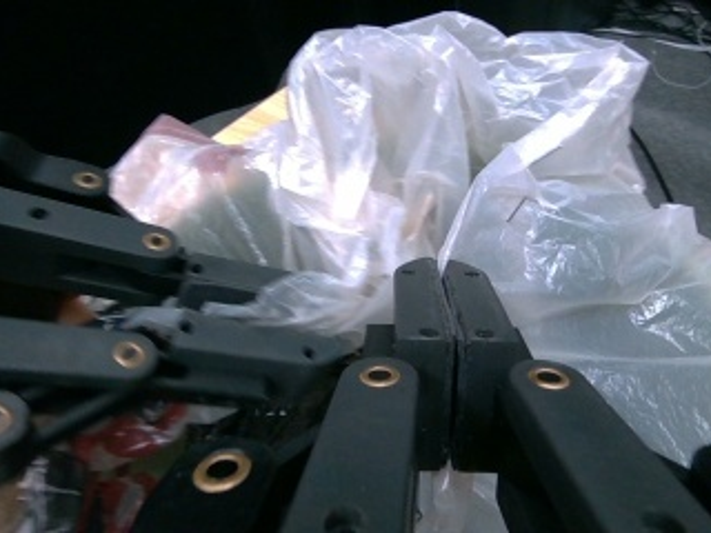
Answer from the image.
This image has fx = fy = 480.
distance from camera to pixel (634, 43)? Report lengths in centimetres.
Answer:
151.7 centimetres
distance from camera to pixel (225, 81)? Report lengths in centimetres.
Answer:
119.6 centimetres
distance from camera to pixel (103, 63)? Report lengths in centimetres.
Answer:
97.2 centimetres
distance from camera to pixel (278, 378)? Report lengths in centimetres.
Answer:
9.3 centimetres
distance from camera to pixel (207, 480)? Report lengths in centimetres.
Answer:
5.5 centimetres
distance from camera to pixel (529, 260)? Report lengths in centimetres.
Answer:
13.7 centimetres
